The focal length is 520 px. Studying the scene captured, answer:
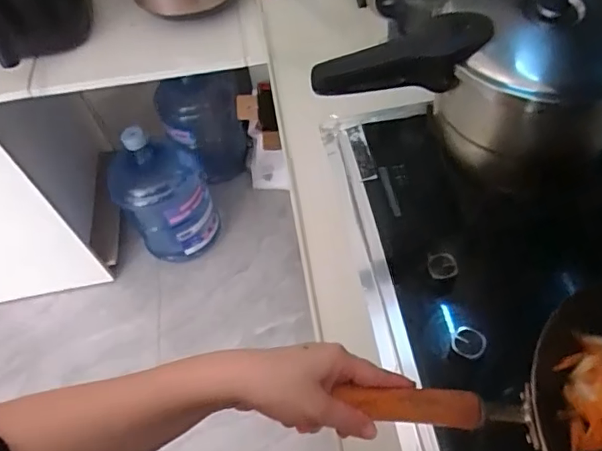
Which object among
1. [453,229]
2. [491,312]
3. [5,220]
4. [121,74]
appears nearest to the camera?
[491,312]

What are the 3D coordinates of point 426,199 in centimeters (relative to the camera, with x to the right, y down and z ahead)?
(19.0, -3.9, 77.9)

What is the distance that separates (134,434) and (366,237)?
622 mm

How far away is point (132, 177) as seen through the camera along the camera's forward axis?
1443 millimetres

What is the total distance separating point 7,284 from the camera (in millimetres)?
1617

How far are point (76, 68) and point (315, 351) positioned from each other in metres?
0.92

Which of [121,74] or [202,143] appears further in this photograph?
[202,143]

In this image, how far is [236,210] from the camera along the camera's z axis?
175.9cm

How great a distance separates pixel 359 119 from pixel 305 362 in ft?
1.90

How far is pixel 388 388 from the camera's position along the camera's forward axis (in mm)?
434

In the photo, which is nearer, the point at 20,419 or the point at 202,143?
the point at 20,419

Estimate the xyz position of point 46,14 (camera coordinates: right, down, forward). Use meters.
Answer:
(-0.493, -0.411, 1.058)

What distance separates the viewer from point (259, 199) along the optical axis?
1770 mm

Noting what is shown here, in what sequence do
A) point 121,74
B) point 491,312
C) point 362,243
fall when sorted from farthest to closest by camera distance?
point 121,74, point 362,243, point 491,312

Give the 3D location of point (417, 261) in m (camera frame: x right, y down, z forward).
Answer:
(0.172, 0.053, 0.758)

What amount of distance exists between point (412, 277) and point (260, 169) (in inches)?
42.45

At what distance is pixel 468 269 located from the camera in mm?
712

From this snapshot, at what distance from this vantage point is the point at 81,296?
1.66 metres

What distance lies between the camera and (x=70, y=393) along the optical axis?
40.3 cm

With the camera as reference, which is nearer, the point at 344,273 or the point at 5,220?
the point at 344,273

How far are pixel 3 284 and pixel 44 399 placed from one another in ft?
4.58

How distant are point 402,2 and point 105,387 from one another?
83.2 centimetres

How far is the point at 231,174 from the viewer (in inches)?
68.79
